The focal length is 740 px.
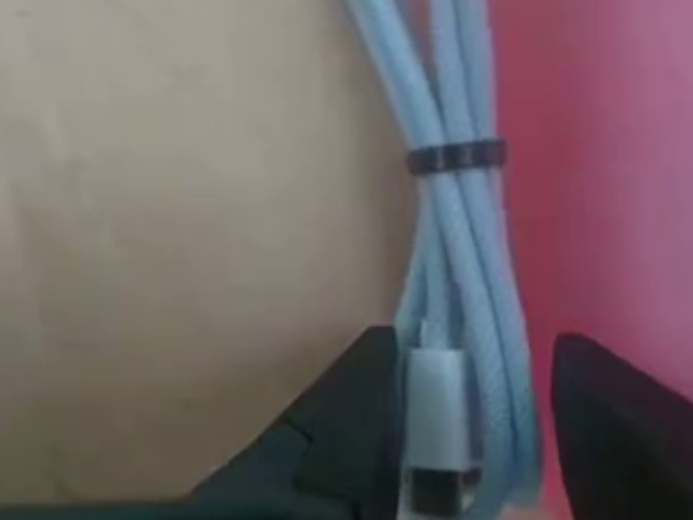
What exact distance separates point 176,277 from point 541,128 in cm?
6.0

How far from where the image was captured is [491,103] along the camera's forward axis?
100mm

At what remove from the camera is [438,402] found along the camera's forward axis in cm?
9.6

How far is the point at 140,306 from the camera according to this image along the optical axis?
9.9 centimetres

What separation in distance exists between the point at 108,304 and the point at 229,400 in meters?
0.020

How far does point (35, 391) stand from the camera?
3.72 inches

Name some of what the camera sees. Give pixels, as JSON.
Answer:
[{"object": "coiled bluish cable", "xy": [445, 188]}]

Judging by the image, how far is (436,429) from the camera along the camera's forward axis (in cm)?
9.6

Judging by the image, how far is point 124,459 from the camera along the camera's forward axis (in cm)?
9.8

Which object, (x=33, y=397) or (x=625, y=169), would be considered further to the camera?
(x=625, y=169)

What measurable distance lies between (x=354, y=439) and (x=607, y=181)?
0.223ft

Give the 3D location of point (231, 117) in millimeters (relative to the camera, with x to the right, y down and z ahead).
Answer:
(-16, -20, 104)

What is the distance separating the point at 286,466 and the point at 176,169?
49 millimetres

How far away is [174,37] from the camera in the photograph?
10.1 centimetres

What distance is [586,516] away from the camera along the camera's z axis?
0.082 m

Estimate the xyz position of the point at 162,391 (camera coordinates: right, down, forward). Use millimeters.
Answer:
(-24, 17, 100)
